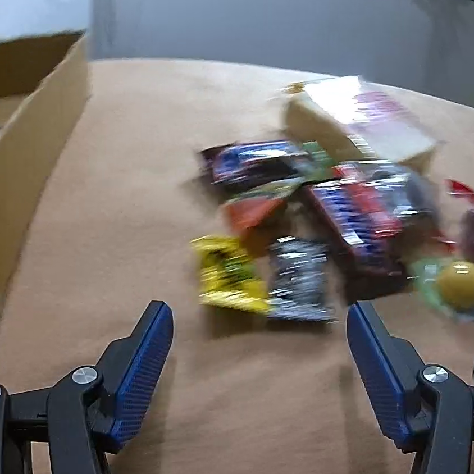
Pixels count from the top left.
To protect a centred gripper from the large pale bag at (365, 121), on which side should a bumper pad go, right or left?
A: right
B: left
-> A: right
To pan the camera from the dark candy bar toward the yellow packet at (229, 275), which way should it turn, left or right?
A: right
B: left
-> B: left
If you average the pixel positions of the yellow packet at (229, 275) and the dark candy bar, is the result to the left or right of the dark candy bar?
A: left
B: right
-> A: left
